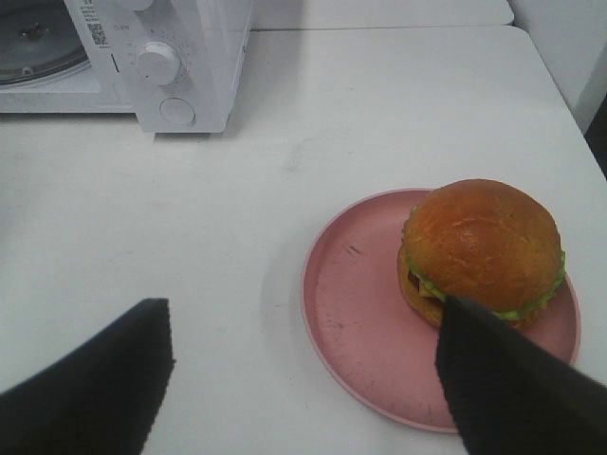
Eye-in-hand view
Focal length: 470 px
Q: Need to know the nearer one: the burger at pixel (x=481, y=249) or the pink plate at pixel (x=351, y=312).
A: the burger
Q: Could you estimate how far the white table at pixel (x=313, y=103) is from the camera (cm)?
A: 57.7cm
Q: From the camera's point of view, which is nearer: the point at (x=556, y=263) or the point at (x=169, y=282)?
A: the point at (x=556, y=263)
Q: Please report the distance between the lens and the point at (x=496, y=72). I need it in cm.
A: 60.4cm
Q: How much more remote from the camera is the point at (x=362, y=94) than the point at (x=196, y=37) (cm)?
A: 15.0cm
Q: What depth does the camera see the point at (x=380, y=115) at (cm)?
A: 55.7cm
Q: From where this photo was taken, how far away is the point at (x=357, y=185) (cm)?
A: 48.4cm
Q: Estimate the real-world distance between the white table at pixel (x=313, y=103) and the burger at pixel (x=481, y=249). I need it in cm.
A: 33.0cm
